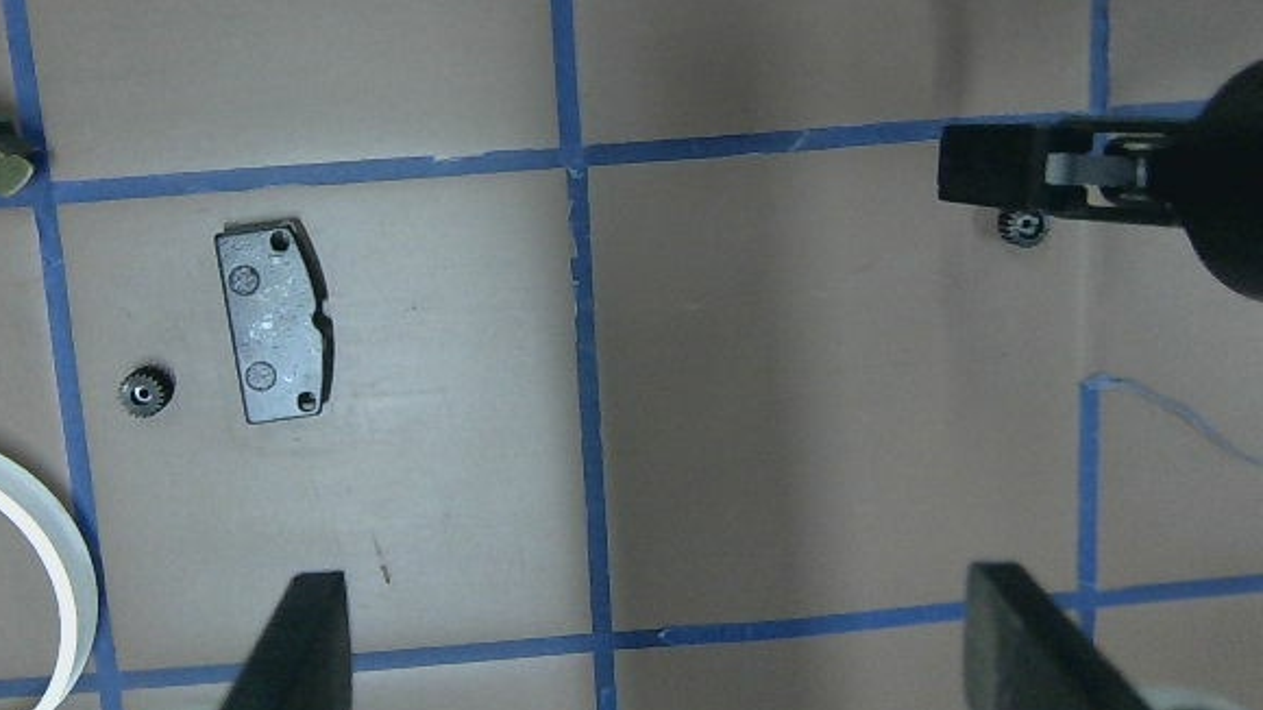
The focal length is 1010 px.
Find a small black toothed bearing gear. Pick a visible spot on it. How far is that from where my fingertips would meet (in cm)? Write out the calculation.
Where the fingertips would meet: at (650, 586), depth ≈ 16.0 cm
Small black toothed bearing gear: at (146, 388), depth ≈ 45.9 cm
Forward = object depth − fingertip depth = 45.9 − 16.0 = 29.9 cm
Right of the fingertips ≈ -20.6 cm
Down from the fingertips ≈ 1.7 cm
Distance = √(forward² + right² + down²) = √(29.9² + (-20.6)² + 1.7²) = 36.3 cm
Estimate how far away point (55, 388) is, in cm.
46.6
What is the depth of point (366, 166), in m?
0.456
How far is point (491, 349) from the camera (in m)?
0.471
